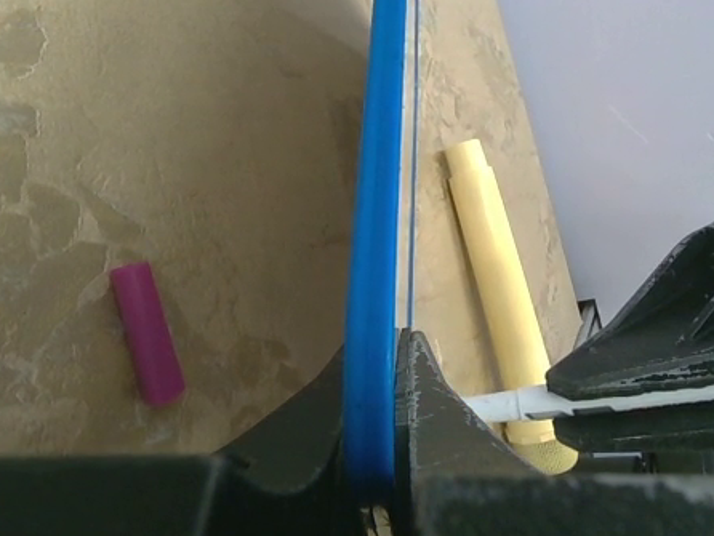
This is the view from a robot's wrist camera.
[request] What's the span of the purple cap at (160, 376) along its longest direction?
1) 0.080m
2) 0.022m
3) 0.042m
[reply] 3
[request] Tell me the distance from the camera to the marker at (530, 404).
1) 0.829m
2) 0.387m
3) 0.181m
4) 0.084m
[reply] 3
